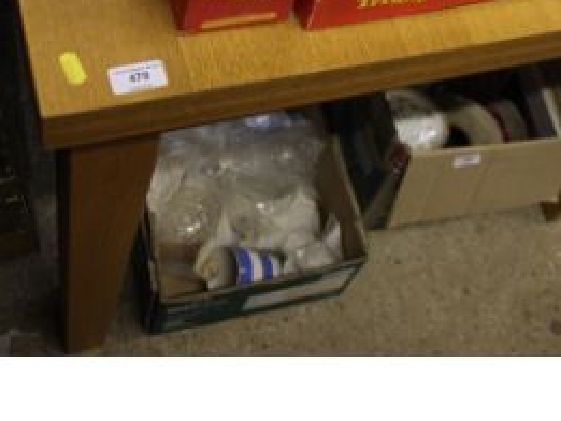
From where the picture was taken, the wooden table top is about 1.35 meters away.
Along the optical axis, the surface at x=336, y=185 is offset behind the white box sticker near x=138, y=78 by 0.69 meters.
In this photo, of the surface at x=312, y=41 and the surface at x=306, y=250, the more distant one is the surface at x=306, y=250.
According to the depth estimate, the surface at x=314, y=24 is 1.38 meters from the camera.
